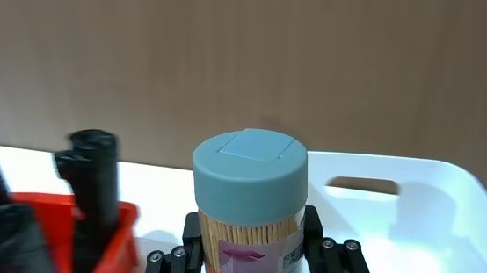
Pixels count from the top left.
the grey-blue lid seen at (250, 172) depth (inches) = 4.8
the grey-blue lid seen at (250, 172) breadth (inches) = 1.7
